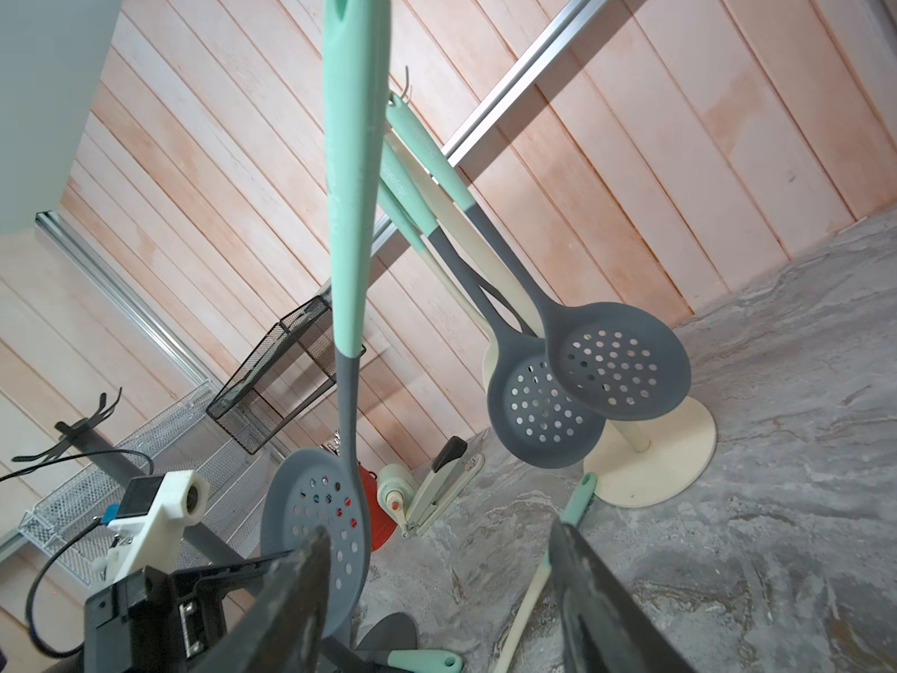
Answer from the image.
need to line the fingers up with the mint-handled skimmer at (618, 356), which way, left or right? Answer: right
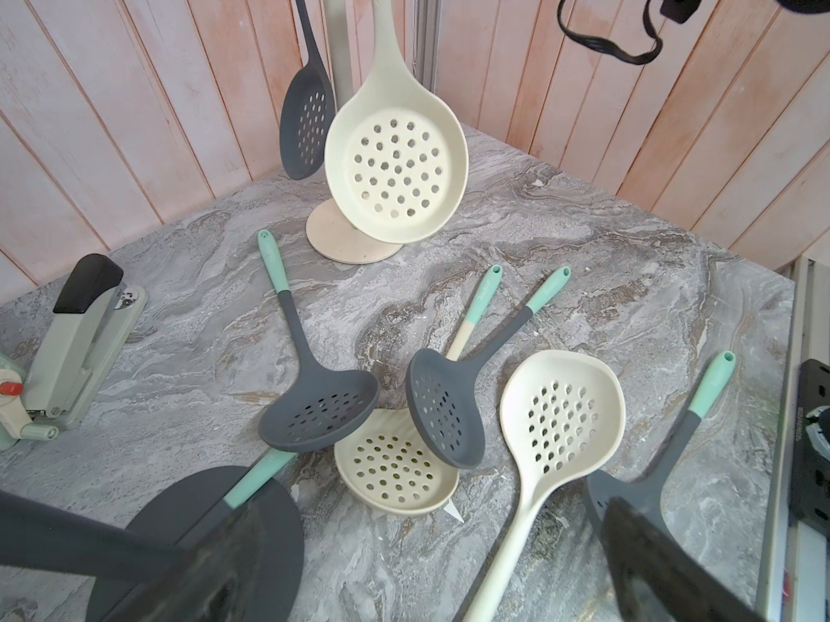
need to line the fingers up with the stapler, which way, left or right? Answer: left
